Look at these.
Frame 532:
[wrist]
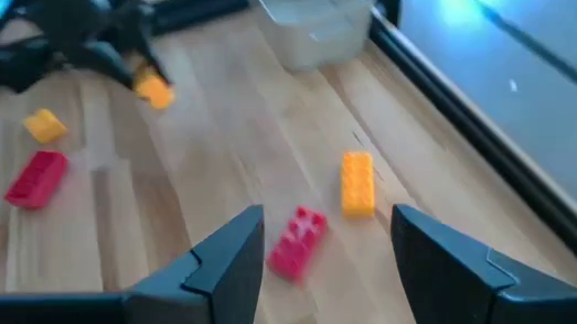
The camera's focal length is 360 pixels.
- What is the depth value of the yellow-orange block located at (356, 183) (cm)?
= 36
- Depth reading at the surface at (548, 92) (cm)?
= 161
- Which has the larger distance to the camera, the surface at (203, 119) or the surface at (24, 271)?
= surface at (203, 119)
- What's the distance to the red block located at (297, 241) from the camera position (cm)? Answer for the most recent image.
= 33
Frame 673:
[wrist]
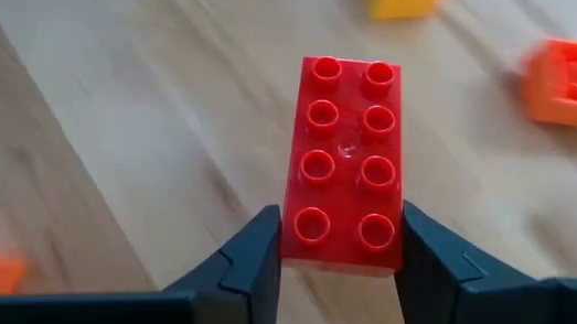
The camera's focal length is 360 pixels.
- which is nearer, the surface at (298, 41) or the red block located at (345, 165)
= red block located at (345, 165)
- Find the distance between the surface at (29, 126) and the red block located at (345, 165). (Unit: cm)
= 14
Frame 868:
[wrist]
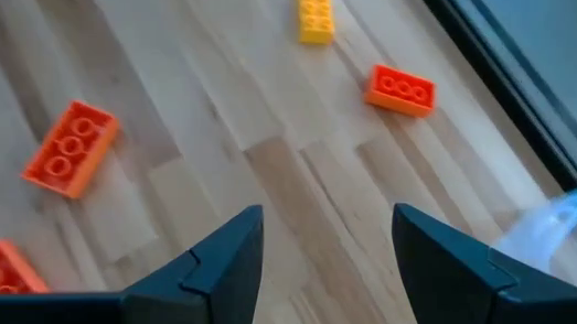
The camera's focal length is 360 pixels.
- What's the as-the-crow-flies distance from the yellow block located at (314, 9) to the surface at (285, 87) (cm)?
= 8
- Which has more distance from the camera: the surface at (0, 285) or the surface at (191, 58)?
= surface at (191, 58)
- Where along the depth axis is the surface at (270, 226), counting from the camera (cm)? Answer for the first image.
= 36
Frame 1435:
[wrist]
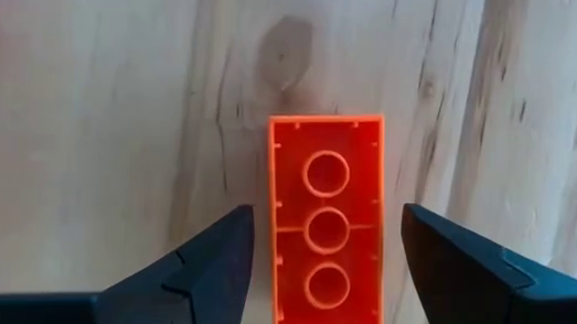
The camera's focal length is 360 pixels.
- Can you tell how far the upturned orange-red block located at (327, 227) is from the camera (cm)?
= 10
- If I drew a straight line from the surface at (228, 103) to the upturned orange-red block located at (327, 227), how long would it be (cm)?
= 5
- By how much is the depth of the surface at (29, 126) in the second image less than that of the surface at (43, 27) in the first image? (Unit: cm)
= 16
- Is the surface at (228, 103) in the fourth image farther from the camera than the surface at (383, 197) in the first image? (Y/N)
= N
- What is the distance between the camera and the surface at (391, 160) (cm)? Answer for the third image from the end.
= 9
